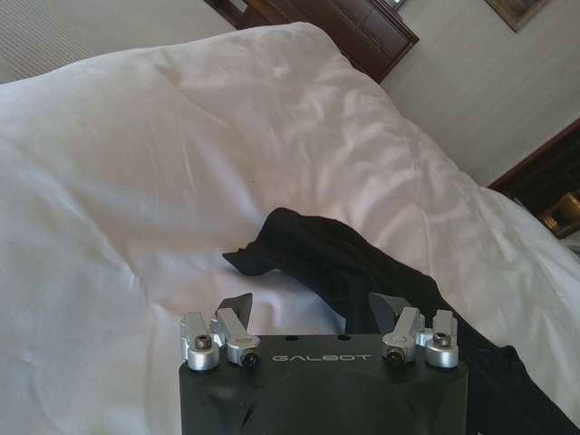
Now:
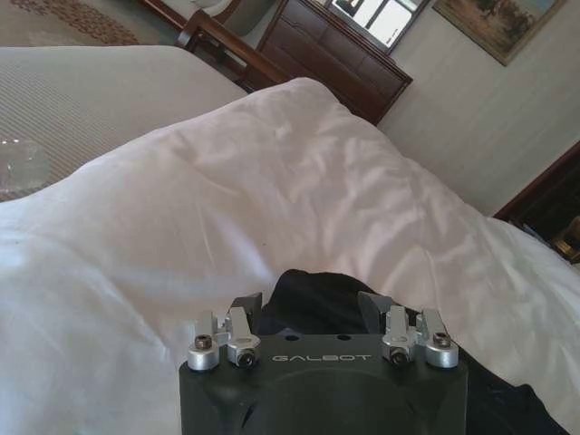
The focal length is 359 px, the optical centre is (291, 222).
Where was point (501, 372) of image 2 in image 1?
[486, 332]
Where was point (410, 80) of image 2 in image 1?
[417, 39]
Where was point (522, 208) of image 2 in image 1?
[516, 181]
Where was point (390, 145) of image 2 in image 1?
[390, 103]
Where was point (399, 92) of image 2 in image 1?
[403, 52]
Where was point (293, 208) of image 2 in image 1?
[286, 150]
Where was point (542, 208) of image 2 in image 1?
[533, 184]
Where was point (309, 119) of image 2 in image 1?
[309, 64]
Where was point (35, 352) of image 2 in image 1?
out of view
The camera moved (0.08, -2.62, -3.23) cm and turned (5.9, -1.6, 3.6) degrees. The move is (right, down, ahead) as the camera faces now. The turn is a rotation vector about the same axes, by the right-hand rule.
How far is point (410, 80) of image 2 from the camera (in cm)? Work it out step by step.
Match in image 1: (417, 39)
Lens distortion: small
Without the rotation = (417, 39) rotated by (-5.9, 1.6, -3.6) degrees = (412, 74)
Parallax in y = 74 - 80 = -6 px, too small to triangulate
Depth ~ 273.4 cm
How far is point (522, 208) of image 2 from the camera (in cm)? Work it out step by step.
Match in image 1: (516, 181)
Lens distortion: small
Without the rotation = (516, 181) rotated by (-5.9, 1.6, -3.6) degrees = (526, 203)
Parallax in y = 203 - 208 = -5 px, too small to triangulate
Depth ~ 335.7 cm
